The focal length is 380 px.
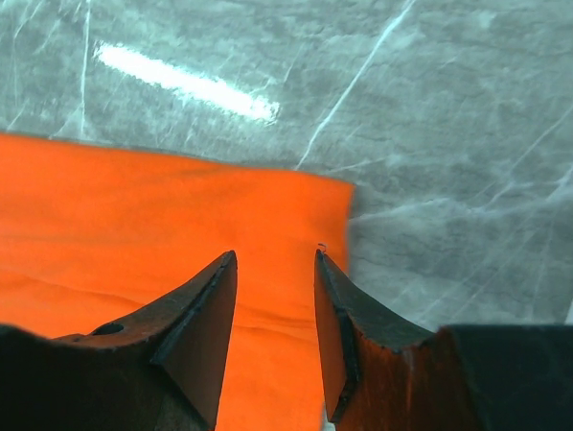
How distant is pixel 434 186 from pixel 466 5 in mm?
90

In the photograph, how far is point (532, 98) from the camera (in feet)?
0.609

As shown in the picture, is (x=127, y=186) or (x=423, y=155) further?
(x=127, y=186)

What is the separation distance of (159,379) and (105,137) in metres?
0.197

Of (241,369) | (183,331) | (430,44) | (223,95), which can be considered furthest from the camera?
(241,369)

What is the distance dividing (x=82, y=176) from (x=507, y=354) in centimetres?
24.4

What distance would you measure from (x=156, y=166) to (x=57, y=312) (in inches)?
4.91

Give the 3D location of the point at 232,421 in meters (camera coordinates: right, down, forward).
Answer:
(-0.036, 0.135, 0.246)

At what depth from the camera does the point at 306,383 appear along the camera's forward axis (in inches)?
9.15

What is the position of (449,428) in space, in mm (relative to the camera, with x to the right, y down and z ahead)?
(15, 19, 33)

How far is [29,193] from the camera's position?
0.234 m

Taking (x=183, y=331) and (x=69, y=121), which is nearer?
(x=183, y=331)

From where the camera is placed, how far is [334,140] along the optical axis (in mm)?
204

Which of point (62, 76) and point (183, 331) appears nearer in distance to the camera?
point (183, 331)

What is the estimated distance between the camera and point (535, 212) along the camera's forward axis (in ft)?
0.640

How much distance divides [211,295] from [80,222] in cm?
16.9

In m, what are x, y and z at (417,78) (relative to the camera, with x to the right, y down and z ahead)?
(0.067, -0.070, 0.192)

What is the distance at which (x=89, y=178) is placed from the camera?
0.226 metres

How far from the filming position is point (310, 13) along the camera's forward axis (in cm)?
19.4

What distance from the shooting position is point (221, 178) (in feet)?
0.704

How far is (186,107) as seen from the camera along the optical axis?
213mm

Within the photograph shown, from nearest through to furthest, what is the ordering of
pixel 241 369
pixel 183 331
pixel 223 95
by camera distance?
pixel 183 331
pixel 223 95
pixel 241 369

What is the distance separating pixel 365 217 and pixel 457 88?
8.1 cm
